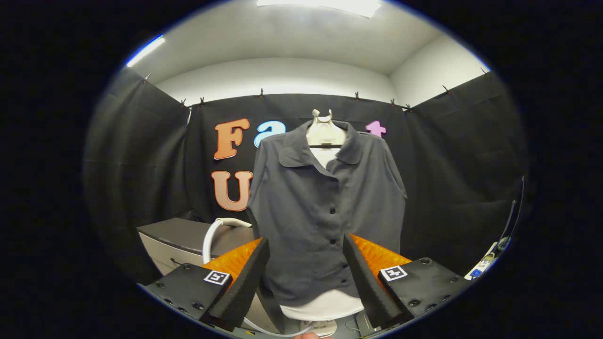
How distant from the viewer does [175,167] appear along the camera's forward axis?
84.6 centimetres

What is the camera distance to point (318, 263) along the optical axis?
13.83 inches

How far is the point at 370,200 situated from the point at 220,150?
1.020 metres

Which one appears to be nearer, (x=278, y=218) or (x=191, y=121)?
(x=278, y=218)

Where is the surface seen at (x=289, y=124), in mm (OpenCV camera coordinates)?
(-113, -428, 1055)

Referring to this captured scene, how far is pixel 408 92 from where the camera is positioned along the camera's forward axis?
154.9 cm

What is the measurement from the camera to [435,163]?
0.875m

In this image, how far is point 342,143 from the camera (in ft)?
1.402

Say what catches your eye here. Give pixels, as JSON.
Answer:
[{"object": "grey cabinet", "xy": [181, 237]}, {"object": "pale hanger", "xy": [324, 131]}]

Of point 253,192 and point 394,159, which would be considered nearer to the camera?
point 253,192

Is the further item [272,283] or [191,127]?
[191,127]

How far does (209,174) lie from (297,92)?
103.1cm

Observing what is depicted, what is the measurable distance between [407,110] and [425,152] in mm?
546

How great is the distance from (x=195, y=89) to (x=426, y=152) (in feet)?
8.717

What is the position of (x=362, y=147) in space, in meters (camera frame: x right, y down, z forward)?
(0.170, -0.095, 0.425)

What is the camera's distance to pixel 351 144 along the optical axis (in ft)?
1.341

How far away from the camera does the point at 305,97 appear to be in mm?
1098

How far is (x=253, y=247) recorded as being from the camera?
0.120 meters
